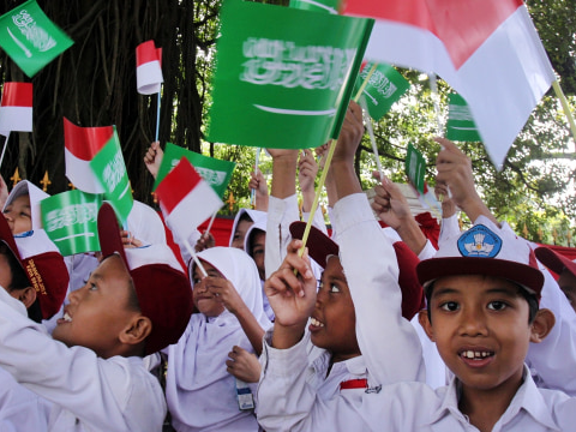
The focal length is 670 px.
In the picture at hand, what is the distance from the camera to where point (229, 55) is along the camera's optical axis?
1.47 m

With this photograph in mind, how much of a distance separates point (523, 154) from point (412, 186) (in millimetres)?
6963

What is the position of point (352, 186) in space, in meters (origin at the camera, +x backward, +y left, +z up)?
(-2.02, -0.19, 0.09)

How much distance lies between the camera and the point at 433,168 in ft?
35.7

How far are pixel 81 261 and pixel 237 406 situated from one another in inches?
62.2

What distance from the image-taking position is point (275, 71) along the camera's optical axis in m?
1.52

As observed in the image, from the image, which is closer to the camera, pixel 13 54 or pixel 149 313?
pixel 149 313

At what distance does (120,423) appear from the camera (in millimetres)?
1784

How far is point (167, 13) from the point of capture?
6.16 m

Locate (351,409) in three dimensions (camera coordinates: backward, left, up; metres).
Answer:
(-1.72, -0.16, -0.50)

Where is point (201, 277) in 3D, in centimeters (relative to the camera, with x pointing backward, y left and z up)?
(-303, 40, -28)

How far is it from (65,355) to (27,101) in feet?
8.67

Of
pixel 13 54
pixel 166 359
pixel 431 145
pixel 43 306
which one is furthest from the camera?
pixel 431 145

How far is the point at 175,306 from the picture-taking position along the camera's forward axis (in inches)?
81.2

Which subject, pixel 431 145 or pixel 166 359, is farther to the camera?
pixel 431 145

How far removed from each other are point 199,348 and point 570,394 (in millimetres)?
1467

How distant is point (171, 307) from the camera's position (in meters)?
2.05

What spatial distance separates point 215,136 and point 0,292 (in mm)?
767

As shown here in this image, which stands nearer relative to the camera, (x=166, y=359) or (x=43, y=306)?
(x=43, y=306)

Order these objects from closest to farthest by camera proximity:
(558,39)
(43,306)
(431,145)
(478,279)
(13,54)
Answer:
1. (478,279)
2. (43,306)
3. (13,54)
4. (558,39)
5. (431,145)

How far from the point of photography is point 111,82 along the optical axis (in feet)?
18.8

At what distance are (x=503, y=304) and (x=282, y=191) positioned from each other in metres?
1.35

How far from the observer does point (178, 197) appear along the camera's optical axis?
9.44ft
